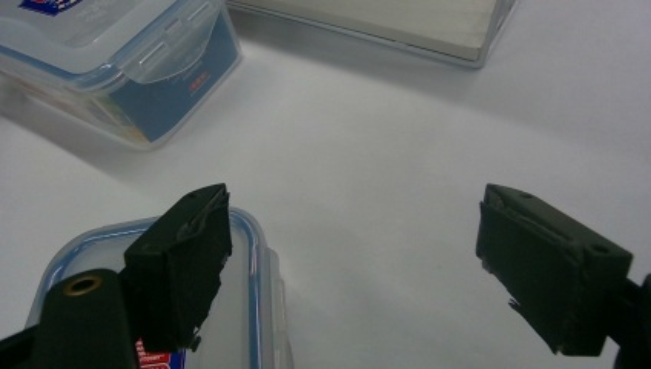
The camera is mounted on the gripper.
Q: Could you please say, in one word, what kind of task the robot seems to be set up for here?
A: Grasping
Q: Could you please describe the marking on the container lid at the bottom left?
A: The lid has a red and blue label with white markings, partly hidden by the gripper.
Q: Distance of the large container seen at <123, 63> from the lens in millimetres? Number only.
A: 185
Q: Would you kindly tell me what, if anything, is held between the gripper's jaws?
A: Nothing, the jaws are empty
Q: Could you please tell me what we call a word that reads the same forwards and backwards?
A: A palindrome
